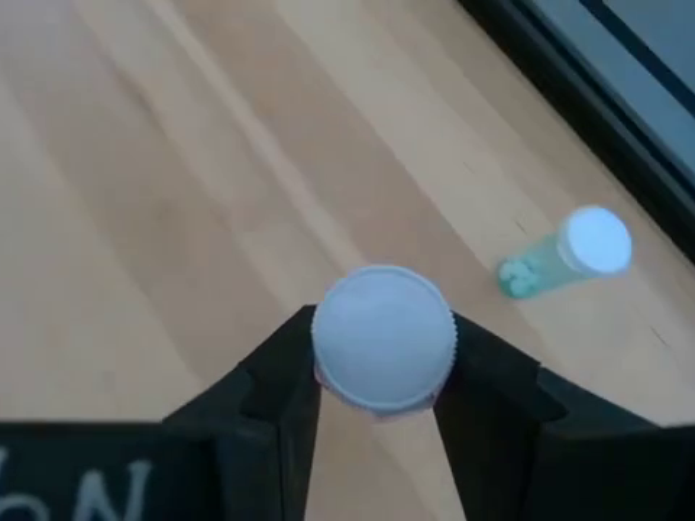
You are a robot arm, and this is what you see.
**which is nearer, the green bottle at pixel x=568, y=251 or the white-capped pink bottle at pixel x=384, y=345**
The white-capped pink bottle

**Depth to point x=456, y=22, please.**
29.0 centimeters

**Does the gap between the lens and point x=306, y=135 exceed 40 centimeters? Reply YES or NO.**
NO

**farther from camera: point x=367, y=245 than point x=482, y=22? Reply YES or NO.**
NO

**Are the camera and point x=646, y=348 separated by more than 10 centimeters? Reply YES or NO.**
YES

**How far off is point x=249, y=149 from whoever took this picture?**
23.7 centimeters

**How far are the white-capped pink bottle at pixel x=384, y=345 and the green bottle at pixel x=568, y=251 from each other?**
12.9 centimeters

